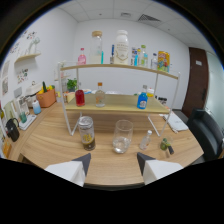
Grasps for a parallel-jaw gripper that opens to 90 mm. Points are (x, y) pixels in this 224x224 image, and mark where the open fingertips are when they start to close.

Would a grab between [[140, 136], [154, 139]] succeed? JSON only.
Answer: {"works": true}

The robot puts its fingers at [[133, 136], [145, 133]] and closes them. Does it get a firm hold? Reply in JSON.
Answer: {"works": false, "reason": "slips"}

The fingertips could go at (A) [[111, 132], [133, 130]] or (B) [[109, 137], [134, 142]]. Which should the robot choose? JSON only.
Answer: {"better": "A", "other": "slips"}

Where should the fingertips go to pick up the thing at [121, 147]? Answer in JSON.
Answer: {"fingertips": [[112, 130], [134, 133]]}

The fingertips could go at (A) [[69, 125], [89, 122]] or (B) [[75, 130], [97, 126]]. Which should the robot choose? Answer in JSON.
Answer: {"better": "B", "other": "blocked"}

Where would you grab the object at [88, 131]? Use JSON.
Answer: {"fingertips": [[77, 124], [96, 128]]}

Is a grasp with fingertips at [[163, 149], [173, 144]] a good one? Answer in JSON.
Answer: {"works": true}

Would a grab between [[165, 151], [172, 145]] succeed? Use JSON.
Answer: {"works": true}

